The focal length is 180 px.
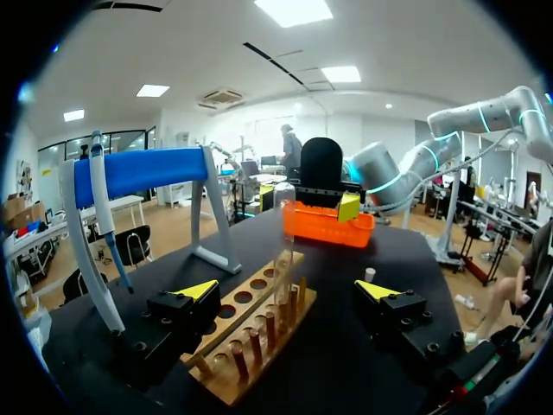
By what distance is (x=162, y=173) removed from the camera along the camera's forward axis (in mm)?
251

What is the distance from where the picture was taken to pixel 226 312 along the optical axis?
0.869ft

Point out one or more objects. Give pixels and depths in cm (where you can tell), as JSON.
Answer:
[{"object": "tube", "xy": [283, 233]}, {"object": "rack", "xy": [251, 333], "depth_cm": 15.8}]

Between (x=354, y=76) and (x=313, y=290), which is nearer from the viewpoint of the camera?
(x=313, y=290)

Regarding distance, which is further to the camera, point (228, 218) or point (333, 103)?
point (333, 103)

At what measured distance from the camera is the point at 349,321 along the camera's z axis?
25.2 centimetres

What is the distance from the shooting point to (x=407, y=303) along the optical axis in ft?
0.210

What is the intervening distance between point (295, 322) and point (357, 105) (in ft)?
15.853

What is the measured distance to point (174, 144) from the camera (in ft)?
12.641

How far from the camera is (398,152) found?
417.7cm

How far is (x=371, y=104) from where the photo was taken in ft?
11.310

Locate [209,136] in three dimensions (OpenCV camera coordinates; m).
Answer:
(-2.258, -2.386, 4.727)

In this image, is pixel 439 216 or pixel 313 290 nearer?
pixel 313 290

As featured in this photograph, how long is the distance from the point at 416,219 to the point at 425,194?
3.646 feet

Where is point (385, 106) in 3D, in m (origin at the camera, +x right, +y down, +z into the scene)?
(2.412, -2.661, 3.371)

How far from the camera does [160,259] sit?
0.396 m

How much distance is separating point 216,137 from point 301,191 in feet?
18.635

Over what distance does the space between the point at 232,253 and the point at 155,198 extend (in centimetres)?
597.1
